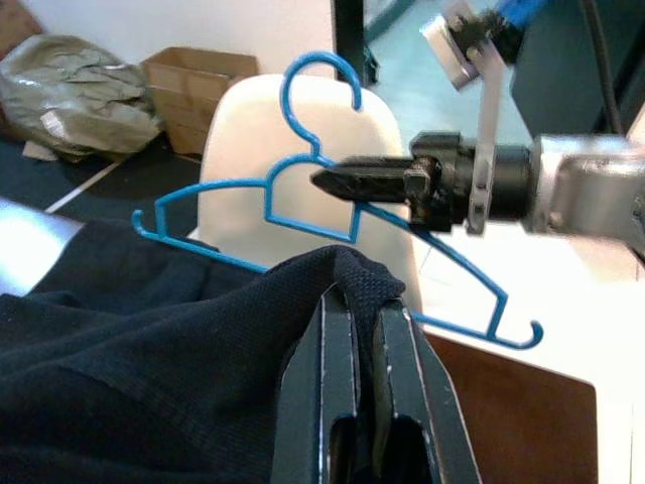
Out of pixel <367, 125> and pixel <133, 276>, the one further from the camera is pixel <367, 125>.
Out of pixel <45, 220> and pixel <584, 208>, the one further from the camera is pixel <45, 220>.
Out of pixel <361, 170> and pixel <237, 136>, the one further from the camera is pixel <237, 136>.
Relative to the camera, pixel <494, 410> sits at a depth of 30 cm.
